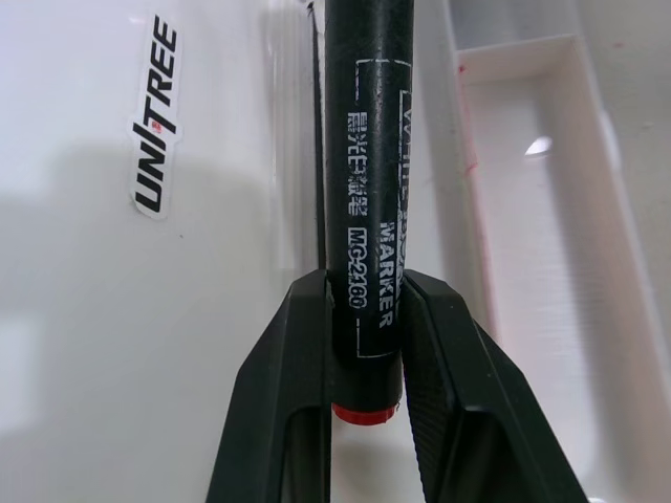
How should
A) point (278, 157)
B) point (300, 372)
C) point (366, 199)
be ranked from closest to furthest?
point (300, 372)
point (366, 199)
point (278, 157)

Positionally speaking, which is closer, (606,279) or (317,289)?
(317,289)

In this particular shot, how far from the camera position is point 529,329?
4.85 inches

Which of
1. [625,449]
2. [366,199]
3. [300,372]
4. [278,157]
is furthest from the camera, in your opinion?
[278,157]

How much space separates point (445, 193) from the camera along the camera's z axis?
5.38 inches

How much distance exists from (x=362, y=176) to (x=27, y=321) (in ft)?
0.25

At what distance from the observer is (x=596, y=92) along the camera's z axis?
0.14 meters

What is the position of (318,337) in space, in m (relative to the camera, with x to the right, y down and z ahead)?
(-0.003, 0.014, 0.070)

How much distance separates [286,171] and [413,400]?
97 millimetres

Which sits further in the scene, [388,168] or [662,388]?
[662,388]

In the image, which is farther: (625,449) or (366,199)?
(625,449)

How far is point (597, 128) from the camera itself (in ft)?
0.45

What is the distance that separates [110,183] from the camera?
0.10m

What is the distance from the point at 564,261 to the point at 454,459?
8.7 centimetres

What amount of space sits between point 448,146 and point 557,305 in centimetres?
6.2

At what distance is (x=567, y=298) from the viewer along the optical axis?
124mm

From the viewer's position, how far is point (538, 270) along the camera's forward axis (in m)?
0.13

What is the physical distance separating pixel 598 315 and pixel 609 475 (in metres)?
0.04

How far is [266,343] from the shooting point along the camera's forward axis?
7.1 centimetres

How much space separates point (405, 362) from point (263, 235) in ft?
0.24

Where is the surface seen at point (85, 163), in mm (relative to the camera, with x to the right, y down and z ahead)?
(-62, -22, 101)

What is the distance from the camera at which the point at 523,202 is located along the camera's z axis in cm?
13.2

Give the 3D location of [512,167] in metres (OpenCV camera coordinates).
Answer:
(0.059, -0.028, 0.136)
